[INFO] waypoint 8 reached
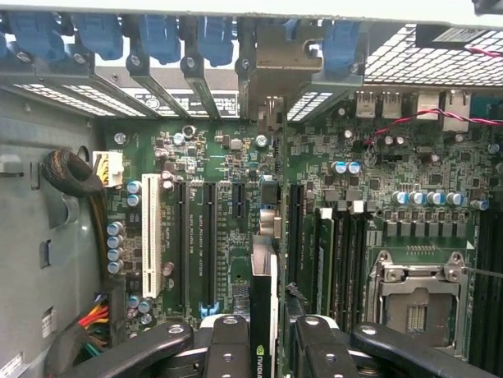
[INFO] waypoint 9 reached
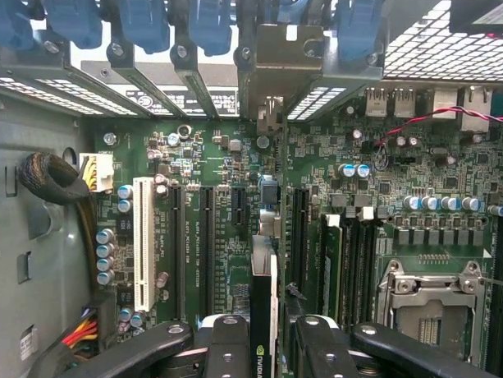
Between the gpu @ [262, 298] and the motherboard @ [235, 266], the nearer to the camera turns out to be the gpu.
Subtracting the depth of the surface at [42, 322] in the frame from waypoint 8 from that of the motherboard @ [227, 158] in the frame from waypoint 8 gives 0.062 m.
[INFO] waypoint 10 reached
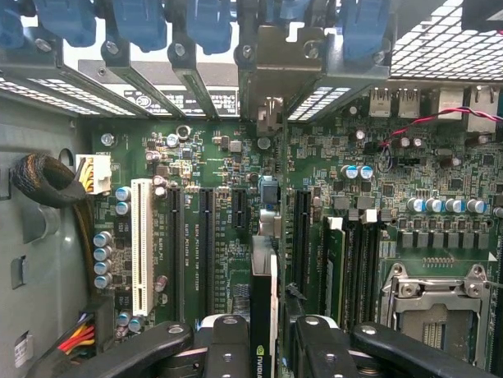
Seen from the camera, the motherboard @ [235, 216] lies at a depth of 0.209 m.
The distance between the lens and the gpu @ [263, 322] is 0.139 m.
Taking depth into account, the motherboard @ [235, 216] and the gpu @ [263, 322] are 0.082 m apart.
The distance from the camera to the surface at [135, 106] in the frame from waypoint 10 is 0.171 m.
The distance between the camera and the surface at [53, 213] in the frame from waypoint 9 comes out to 0.172 m.
